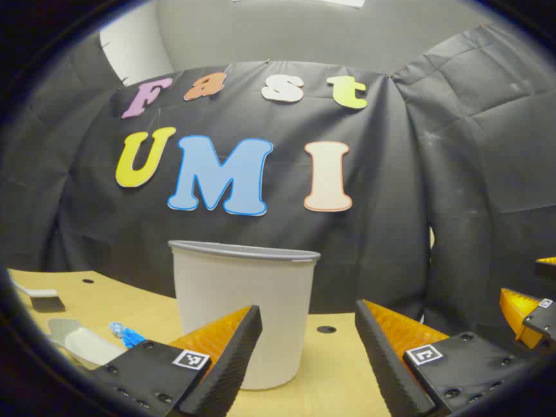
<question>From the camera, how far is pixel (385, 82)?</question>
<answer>The depth is 88.7 cm.</answer>
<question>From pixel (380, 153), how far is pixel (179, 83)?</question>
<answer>Just about 128.6 cm.</answer>
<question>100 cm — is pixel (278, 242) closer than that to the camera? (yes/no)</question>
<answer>yes</answer>
